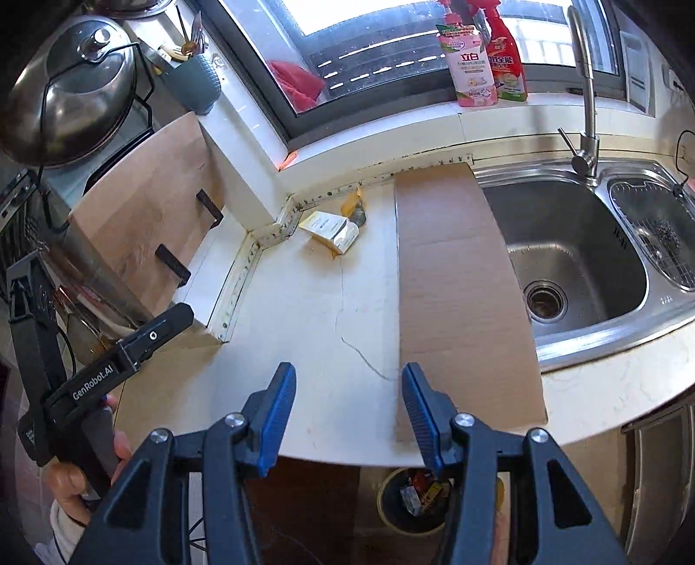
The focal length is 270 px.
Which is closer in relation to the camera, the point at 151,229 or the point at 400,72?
the point at 151,229

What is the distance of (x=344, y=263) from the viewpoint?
1.496 feet

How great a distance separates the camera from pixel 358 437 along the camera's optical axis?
10.95 inches

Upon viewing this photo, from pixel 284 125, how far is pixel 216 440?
0.760 metres

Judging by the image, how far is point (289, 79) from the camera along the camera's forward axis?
0.511 metres

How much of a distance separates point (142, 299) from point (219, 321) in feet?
0.613

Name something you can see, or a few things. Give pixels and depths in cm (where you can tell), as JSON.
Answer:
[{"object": "trash bin", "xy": [413, 499], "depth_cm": 68.1}, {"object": "flat cardboard sheet", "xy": [460, 295], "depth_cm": 31.9}, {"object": "steel sink", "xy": [577, 260]}, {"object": "crumpled yellow wrapper", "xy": [354, 204], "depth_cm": 47.4}, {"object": "lidded pot", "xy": [74, 86]}]

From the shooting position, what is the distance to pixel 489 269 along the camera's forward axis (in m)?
0.321

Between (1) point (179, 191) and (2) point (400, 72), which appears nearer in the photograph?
(1) point (179, 191)

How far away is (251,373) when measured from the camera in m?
0.402

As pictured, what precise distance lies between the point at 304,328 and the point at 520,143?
0.595 meters

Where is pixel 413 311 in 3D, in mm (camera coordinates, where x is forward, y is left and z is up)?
(336, -84, -16)

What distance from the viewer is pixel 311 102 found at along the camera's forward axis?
1.866 ft

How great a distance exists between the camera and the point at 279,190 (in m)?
0.593

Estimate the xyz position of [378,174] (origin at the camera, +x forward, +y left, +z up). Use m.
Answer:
(0.555, -0.069, 0.280)

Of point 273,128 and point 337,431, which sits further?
point 273,128

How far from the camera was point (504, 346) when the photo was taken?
0.259 meters

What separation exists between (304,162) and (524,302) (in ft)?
1.736
